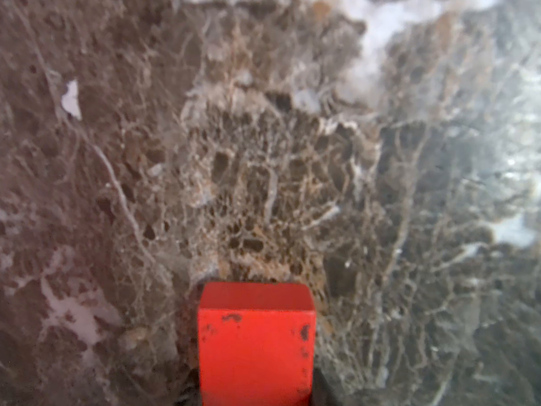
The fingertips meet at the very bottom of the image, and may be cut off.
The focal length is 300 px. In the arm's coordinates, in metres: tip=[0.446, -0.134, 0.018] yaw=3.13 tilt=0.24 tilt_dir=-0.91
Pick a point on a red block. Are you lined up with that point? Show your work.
Red block: pixel (256, 362)
Going straight down, the gripper lands at: (256, 383)
Offset right in the picture ≈ 0.002 m
Offset up in the picture ≈ 0.018 m
Picture right, in the arm's axes = (cos(yaw), sin(yaw)) = (cos(3.13), sin(3.13)) = (-1.000, 0.012)
Picture up, in the arm's axes = (-sin(yaw), cos(yaw)) = (-0.012, -1.000)
Move = offset right · picture right + offset up · picture up = 0.002 · (-1.000, 0.012) + 0.018 · (-0.012, -1.000) = (-0.002, -0.018) m
Target = tip + move = (0.446, -0.134) + (-0.002, -0.018) = (0.444, -0.152) m
Distance to move = √((-0.002)² + (-0.018)²) = 0.018 m
Lined up (within 0.02 m)? 0.018 < 0.02, so yes
